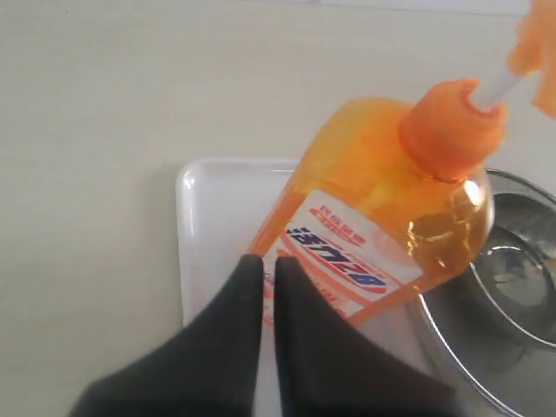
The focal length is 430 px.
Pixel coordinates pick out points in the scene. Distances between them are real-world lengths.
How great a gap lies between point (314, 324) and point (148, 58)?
0.468 m

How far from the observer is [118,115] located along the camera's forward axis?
0.435 m

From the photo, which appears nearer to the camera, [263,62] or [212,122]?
[212,122]

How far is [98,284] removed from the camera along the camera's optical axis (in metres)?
0.342

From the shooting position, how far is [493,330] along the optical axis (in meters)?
0.371

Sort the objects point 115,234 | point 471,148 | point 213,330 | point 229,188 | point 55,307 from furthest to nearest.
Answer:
point 229,188, point 115,234, point 55,307, point 471,148, point 213,330

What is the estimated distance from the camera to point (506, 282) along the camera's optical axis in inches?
15.09

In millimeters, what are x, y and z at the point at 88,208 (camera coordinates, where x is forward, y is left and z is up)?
(373, 163, -17)

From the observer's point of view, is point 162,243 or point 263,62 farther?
point 263,62

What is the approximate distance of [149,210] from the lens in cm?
38.7

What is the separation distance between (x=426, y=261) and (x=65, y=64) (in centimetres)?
42.1

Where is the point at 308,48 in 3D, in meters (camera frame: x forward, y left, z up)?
(0.573, -0.043, 0.188)

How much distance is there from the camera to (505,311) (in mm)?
367

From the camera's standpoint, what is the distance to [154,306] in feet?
1.126

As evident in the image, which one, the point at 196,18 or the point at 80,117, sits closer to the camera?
the point at 80,117

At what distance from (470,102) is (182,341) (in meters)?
0.149

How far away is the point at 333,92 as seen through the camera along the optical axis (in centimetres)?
53.7

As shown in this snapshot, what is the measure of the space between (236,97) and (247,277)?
411 mm

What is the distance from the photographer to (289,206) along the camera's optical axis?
0.766 feet

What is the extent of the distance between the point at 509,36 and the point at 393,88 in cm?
29.6

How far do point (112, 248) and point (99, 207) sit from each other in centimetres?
4.1

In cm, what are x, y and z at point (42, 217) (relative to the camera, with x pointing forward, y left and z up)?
(35.9, 19.5, -2.4)

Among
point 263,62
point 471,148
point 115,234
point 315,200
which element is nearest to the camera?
point 471,148
